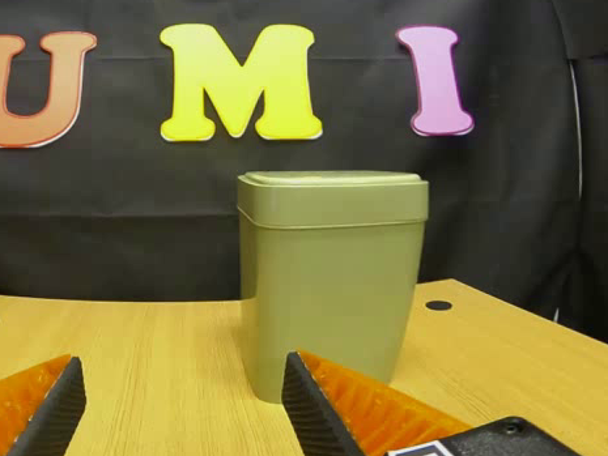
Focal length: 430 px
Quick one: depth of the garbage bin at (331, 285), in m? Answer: 0.405
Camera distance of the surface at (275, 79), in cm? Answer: 83.1
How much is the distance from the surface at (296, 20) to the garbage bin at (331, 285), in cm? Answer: 72.5
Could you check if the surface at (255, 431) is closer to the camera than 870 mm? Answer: Yes.
